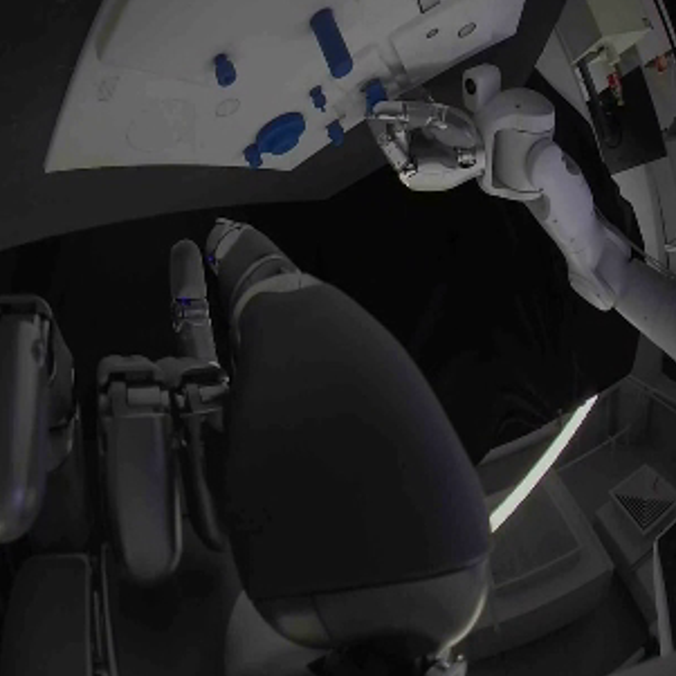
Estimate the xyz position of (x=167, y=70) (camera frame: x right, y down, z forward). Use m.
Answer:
(-0.095, -0.133, 0.133)

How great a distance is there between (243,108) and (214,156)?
76 mm

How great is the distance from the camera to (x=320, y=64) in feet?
0.76

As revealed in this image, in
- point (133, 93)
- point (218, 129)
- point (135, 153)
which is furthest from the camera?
point (218, 129)

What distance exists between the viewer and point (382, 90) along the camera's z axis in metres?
0.31

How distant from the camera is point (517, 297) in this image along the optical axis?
1.14m

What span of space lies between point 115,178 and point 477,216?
3.839 feet

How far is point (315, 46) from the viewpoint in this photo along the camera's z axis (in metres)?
0.19

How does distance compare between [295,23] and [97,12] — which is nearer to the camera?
[97,12]

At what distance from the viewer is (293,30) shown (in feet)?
0.52

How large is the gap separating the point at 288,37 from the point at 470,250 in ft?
3.49

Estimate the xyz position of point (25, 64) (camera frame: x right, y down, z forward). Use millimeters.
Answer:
(-156, -122, 72)

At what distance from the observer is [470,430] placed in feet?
3.95

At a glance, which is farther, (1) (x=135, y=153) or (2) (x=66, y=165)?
(1) (x=135, y=153)

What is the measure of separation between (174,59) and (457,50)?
325mm

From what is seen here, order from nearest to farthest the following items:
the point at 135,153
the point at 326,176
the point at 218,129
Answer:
the point at 135,153 < the point at 218,129 < the point at 326,176

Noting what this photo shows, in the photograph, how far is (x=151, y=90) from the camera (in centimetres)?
15.4

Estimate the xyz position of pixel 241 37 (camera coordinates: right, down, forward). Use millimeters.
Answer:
(-50, -150, 142)

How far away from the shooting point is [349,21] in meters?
0.17

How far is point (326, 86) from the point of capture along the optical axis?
0.28 meters

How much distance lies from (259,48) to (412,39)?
0.17 meters

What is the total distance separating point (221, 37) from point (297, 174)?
1.337ft
